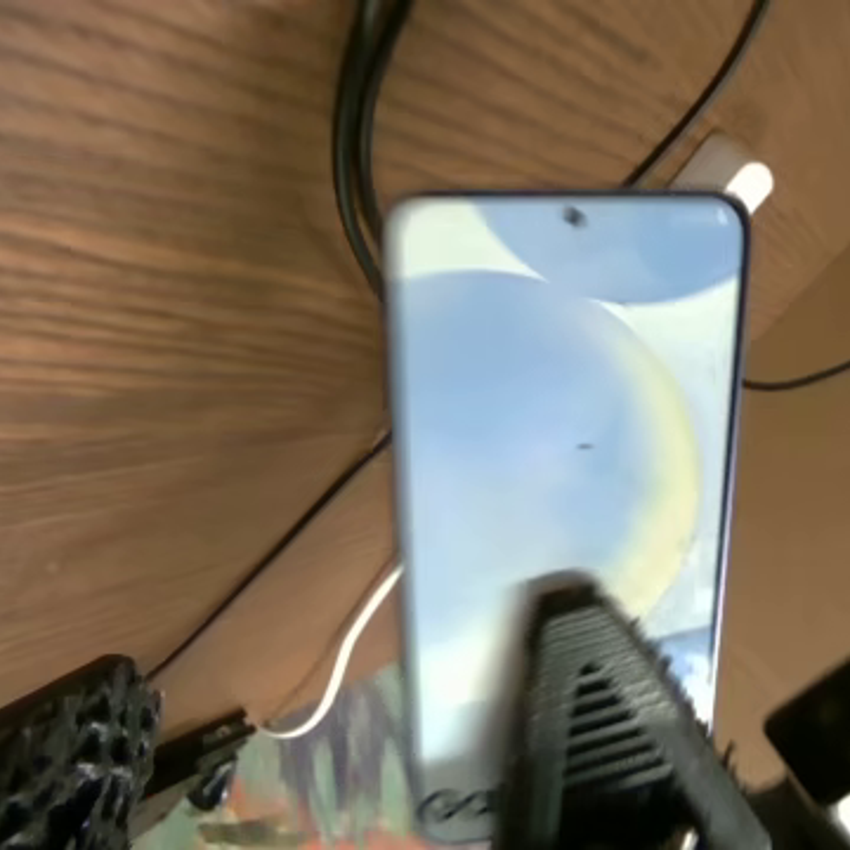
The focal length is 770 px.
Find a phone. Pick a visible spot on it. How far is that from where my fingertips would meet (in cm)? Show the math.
Where the fingertips would meet: pixel (518, 697), depth ~ 9.5 cm
Phone: pixel (563, 293), depth ~ 15.1 cm
Forward = object depth - fingertip depth = 15.1 - 9.5 = 5.6 cm
Right of the fingertips ~ 0.8 cm
Down from the fingertips ~ -6.0 cm
Straight-line distance = sqrt(forward**2 + right**2 + down**2) = sqrt(5.6**2 + 0.8**2 + (-6.0)**2) = 8.2 cm
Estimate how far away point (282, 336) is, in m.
0.262
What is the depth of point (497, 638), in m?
0.172
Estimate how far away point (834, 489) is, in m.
0.706
